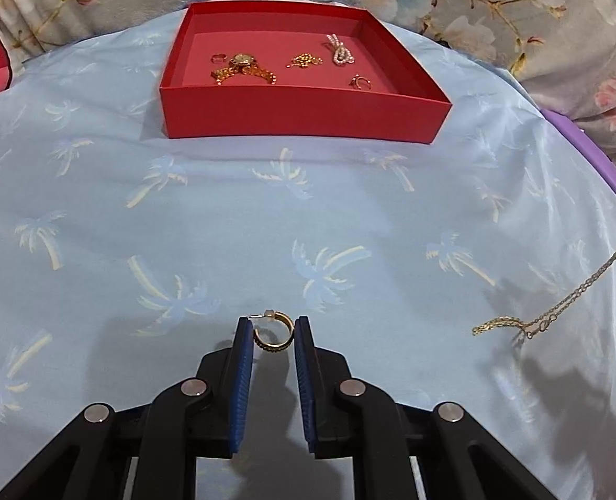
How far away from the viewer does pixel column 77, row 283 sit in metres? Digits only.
0.136
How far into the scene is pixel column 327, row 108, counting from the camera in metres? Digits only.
0.231
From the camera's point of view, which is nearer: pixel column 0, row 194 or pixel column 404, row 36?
pixel column 0, row 194
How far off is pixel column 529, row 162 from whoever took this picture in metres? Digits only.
0.305
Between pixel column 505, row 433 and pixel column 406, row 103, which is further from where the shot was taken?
pixel column 406, row 103
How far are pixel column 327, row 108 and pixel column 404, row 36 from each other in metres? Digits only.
0.307
